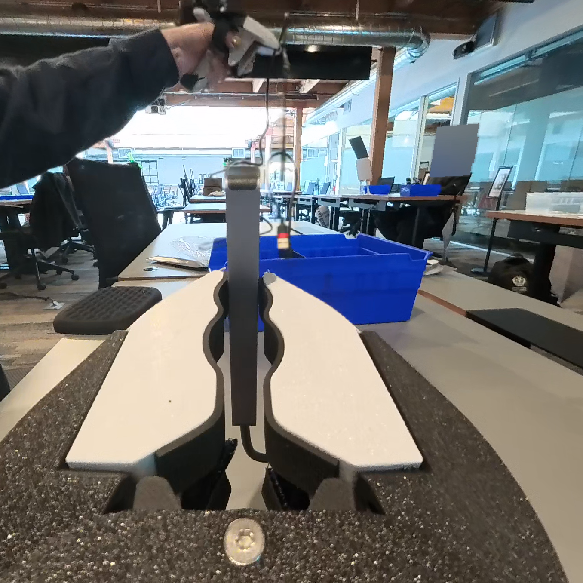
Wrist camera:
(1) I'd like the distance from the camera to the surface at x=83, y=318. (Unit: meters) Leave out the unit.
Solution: 0.44
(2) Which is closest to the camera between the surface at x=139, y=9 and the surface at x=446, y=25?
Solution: surface at x=139, y=9
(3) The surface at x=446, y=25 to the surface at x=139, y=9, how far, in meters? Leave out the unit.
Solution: 4.05
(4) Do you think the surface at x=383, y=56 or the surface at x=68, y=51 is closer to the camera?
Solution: surface at x=68, y=51
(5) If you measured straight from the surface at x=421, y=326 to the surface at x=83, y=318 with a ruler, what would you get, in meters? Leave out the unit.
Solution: 0.47
